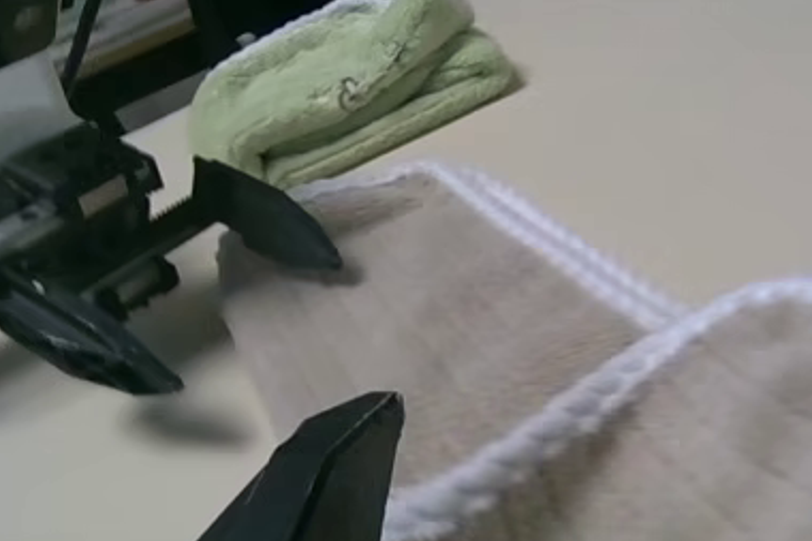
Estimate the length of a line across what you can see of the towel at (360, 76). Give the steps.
True size ≈ 16.9 cm
Edges: (198, 153), (472, 23)
Apparent size = sqrt((472 - 198)^2 + (153 - 23)^2) = 303 px
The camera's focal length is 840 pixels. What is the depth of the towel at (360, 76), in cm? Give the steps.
Depth = focal length * true size / apparent size = 840 * 16.9 / 303 = 46.9 cm
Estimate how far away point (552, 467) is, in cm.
20.6
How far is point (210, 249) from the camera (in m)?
0.406
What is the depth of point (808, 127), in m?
0.336
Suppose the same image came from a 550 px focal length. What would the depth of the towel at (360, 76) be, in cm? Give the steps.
Depth = focal length * true size / apparent size = 550 * 16.9 / 303 = 30.7 cm
